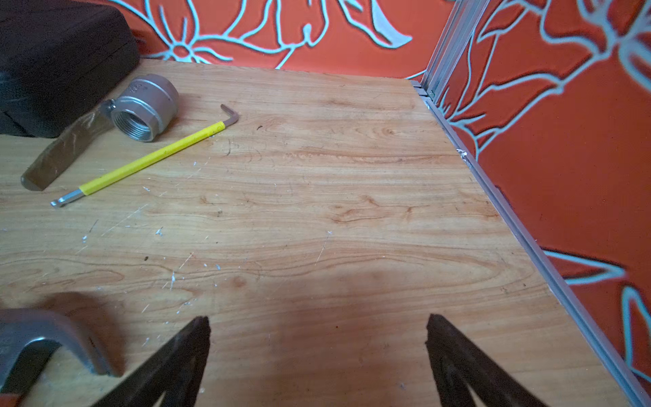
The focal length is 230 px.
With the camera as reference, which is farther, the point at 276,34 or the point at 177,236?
the point at 276,34

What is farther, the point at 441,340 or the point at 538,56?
the point at 538,56

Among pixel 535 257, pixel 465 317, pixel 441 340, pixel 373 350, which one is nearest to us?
pixel 441 340

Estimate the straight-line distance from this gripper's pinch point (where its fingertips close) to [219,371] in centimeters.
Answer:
8.9

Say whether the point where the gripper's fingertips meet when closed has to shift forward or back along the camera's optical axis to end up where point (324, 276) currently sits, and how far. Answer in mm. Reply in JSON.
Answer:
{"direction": "forward", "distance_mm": 87}

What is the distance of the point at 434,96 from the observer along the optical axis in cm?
45.9

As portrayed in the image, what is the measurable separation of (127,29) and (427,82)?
0.50 m

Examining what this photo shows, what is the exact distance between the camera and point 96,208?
19.4 centimetres

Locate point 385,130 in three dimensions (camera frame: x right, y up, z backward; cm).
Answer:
(9.3, 8.8, -31.6)

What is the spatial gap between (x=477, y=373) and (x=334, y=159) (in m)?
0.22

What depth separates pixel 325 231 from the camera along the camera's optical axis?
0.680 ft

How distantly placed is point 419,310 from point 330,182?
13.6 cm

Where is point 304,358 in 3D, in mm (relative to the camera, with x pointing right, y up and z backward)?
(-9, -97, -148)

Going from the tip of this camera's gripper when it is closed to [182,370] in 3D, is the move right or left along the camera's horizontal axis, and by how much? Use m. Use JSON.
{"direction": "left", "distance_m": 0.049}

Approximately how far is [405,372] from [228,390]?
0.11 metres

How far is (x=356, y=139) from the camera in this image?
0.971 ft

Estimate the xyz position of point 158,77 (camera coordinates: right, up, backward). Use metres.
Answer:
(-0.175, 0.124, -0.249)

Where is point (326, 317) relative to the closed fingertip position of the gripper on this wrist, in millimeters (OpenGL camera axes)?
(5, -29, -69)

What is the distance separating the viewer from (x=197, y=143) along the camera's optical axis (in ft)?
0.84

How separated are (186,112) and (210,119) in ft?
0.11

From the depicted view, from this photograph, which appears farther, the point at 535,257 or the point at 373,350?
the point at 535,257

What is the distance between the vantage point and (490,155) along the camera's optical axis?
354 mm

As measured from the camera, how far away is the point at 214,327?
0.15 meters

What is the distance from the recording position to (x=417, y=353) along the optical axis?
0.515ft

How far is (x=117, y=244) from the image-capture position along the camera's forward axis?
178mm

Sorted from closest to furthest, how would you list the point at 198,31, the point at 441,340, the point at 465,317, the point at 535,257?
the point at 441,340, the point at 465,317, the point at 535,257, the point at 198,31

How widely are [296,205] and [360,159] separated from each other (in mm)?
101
